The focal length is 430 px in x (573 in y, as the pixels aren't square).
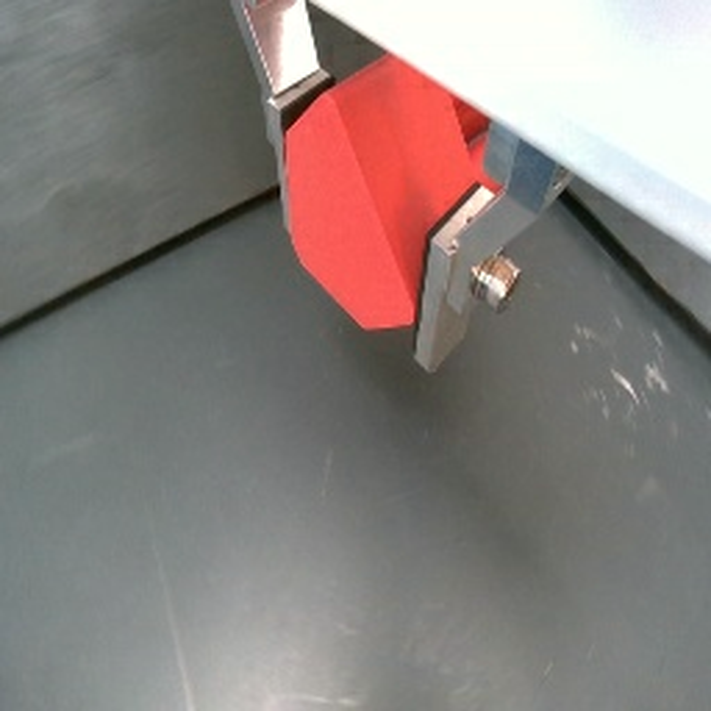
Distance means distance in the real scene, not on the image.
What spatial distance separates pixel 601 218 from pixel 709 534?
12.5 cm

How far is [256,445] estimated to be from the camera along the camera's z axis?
196mm

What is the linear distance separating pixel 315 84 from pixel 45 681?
7.33 inches

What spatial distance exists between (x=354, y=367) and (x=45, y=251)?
16.9 centimetres

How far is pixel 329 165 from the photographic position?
0.401ft

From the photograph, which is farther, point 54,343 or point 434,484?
point 54,343

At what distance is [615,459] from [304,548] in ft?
0.44

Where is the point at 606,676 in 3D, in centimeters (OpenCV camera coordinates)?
(9.1, 8.5, 15.1)

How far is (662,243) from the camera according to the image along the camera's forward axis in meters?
0.21

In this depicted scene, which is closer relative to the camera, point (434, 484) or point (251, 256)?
point (434, 484)

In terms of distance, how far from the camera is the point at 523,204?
9.1 centimetres

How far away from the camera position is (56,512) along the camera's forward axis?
18.7 centimetres

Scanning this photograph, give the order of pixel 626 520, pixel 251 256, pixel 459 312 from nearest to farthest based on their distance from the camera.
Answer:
pixel 459 312 < pixel 626 520 < pixel 251 256

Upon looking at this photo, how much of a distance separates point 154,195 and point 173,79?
0.158ft

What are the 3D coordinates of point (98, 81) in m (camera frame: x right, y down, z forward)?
(-0.129, -0.106, 0.222)

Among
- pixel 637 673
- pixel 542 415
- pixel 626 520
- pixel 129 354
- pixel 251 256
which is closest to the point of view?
pixel 637 673

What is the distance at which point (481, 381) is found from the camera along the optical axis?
0.669 ft

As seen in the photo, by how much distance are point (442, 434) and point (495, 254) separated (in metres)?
0.10

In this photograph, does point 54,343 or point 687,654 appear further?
point 54,343

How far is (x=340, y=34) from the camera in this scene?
25.7 centimetres

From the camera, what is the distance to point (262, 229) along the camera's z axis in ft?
0.84

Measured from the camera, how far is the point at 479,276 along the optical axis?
0.10 meters

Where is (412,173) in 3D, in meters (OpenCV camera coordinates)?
(0.018, -0.039, 0.123)
